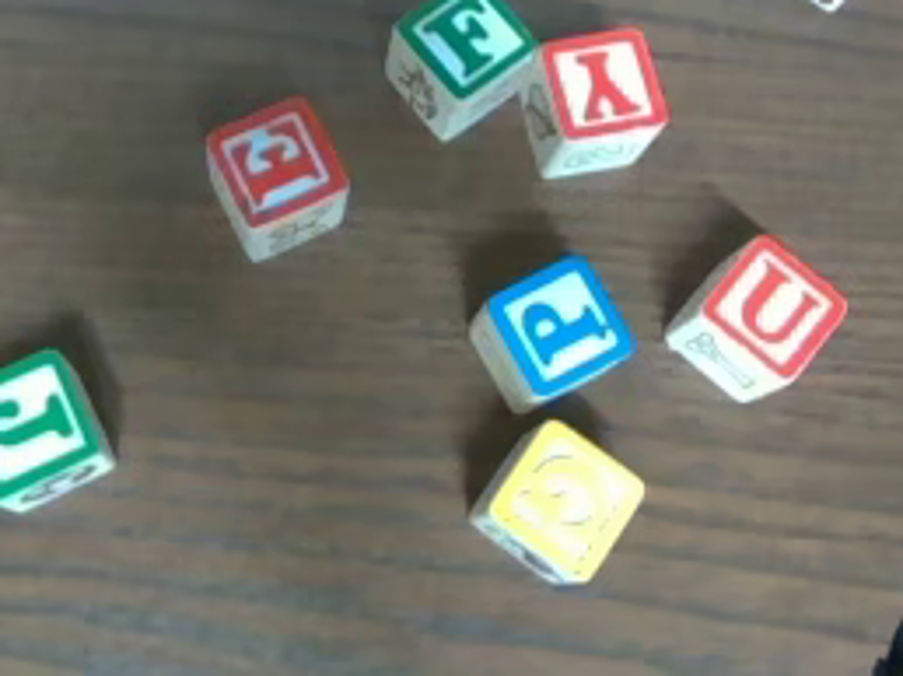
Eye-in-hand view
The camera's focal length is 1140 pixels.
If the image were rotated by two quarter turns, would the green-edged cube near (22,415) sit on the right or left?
Right.
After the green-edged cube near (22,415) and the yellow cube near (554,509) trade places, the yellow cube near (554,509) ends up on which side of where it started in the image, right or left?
Left.
